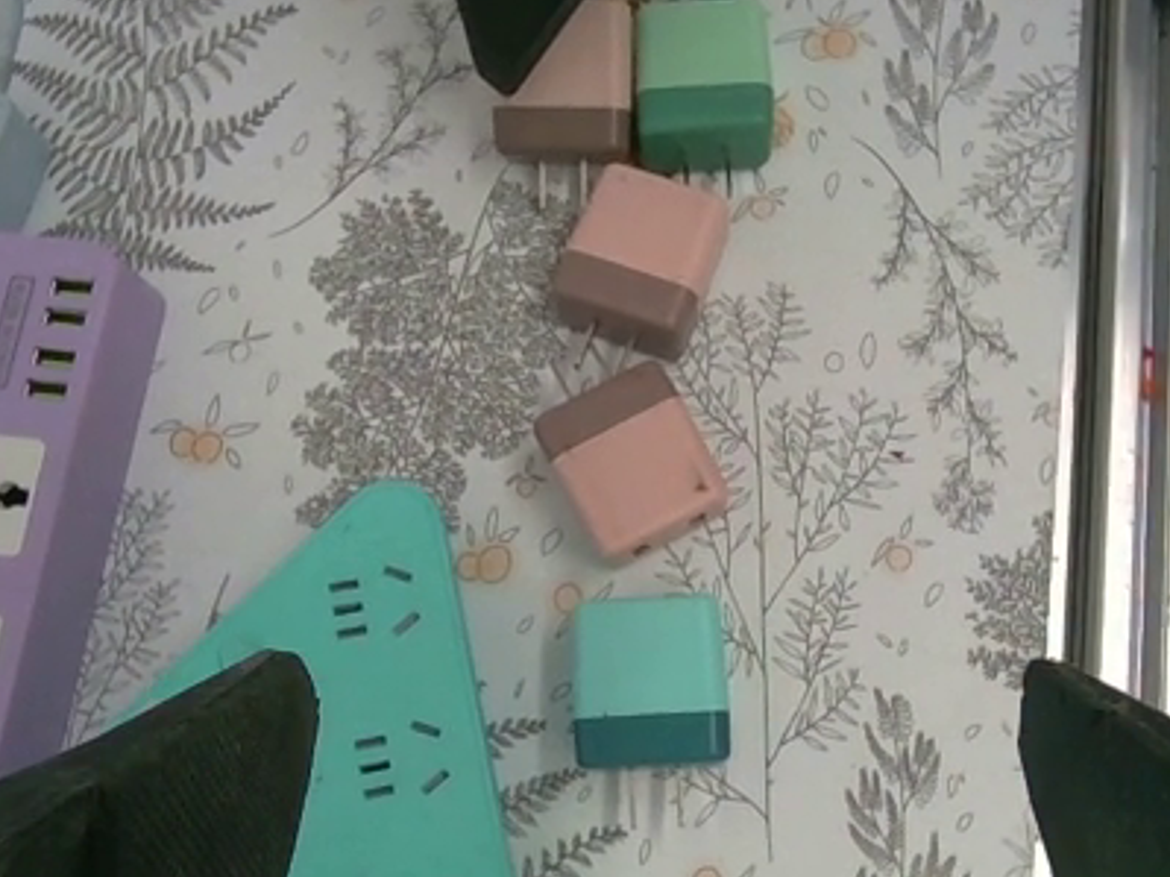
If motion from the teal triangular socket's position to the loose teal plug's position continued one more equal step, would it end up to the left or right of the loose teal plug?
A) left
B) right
B)
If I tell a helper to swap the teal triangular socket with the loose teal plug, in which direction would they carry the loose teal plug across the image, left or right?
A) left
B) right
A)
